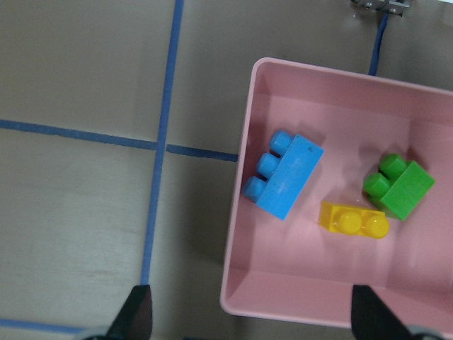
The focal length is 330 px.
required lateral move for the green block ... Right
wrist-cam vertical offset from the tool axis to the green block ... 0.4 inches up
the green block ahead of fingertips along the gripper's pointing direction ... 8.8 inches
